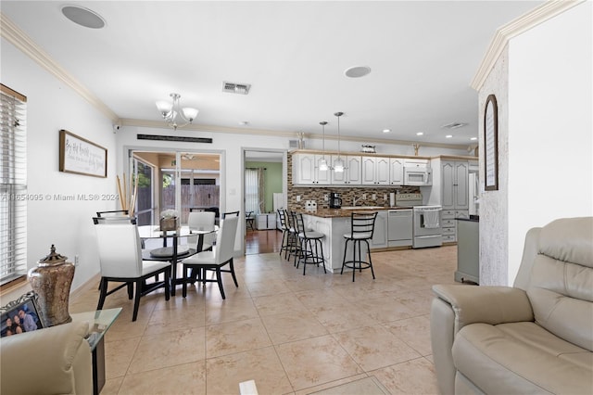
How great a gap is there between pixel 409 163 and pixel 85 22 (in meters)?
6.26

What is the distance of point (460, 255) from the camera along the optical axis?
3762 millimetres

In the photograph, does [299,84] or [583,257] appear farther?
[299,84]

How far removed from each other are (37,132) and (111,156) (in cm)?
205

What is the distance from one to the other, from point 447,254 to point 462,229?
1.90 m

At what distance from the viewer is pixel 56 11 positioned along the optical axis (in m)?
1.98

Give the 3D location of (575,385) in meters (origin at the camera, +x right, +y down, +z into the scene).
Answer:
(1.04, 0.70, 1.00)

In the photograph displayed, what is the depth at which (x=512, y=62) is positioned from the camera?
2.24 m

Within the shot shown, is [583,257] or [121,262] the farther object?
[121,262]

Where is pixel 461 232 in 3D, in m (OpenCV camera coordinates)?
(2.30, 0.48, 3.76)

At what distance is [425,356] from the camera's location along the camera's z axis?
2002 mm

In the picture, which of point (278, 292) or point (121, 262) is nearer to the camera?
point (121, 262)

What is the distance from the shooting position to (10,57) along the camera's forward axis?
2186 millimetres

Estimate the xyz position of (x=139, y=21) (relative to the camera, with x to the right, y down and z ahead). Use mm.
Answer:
(-1217, -1360, 2094)

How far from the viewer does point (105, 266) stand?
2.71 m

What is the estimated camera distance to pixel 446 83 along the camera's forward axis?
3.33 m

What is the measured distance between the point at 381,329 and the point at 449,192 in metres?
5.13

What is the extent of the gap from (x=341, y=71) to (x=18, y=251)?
3497mm

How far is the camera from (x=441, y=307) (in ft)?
5.16

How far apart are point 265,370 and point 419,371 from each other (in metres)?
1.05

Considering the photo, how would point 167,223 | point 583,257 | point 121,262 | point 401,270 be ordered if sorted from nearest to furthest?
point 583,257
point 121,262
point 167,223
point 401,270

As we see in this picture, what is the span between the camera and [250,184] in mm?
9359

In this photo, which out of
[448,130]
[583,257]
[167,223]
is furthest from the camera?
[448,130]
